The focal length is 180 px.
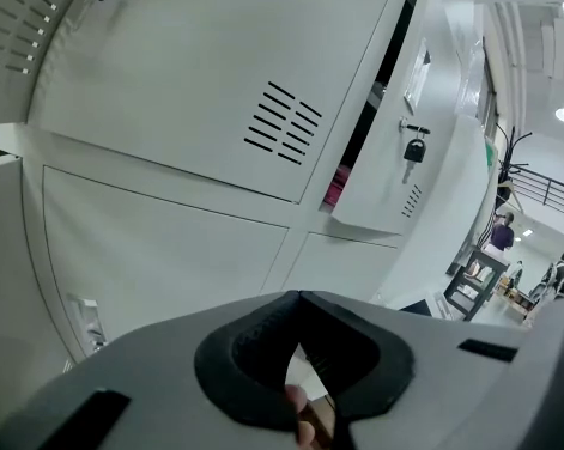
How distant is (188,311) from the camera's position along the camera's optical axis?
0.215 metres

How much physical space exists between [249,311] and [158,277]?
0.152 m

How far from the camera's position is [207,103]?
0.121 m

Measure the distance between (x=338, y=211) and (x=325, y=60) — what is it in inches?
6.49

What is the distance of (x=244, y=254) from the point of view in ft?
0.679

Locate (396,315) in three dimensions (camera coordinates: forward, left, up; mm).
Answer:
(72, -53, -44)

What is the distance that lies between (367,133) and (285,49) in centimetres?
13.9

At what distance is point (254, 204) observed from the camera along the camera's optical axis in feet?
0.601

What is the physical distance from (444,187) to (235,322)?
480mm

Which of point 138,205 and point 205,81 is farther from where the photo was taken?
point 138,205

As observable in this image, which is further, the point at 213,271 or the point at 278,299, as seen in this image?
the point at 213,271

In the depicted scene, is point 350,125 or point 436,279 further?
point 436,279

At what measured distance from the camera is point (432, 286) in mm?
563

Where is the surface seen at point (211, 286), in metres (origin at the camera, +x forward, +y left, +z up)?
(0.209, 0.085, -0.075)

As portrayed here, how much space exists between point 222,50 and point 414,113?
0.238 metres

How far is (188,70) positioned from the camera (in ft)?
0.334

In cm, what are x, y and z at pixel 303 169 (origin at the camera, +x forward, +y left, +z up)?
(18.5, -2.3, 6.0)

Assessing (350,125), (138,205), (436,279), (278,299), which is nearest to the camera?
(278,299)

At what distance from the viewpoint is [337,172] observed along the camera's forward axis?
206 mm

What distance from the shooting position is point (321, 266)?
27.1 cm

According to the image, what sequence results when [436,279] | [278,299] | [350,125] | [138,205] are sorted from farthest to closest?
[436,279], [350,125], [138,205], [278,299]

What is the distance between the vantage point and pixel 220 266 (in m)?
0.202

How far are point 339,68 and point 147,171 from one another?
8.35 inches
